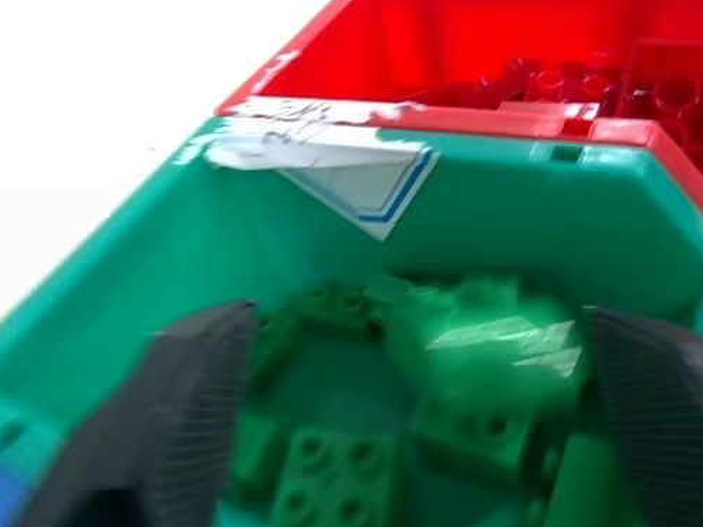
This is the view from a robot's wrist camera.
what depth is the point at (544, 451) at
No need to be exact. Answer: roughly 158 millimeters
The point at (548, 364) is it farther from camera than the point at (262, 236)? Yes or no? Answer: no
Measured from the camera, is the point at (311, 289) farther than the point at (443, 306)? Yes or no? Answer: yes
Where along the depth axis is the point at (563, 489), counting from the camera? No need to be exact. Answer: roughly 140 millimeters
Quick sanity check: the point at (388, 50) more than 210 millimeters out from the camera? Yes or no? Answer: yes
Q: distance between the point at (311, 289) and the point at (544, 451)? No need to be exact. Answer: roughly 107 millimeters
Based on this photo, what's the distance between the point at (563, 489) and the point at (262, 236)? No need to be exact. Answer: roughly 132 millimeters
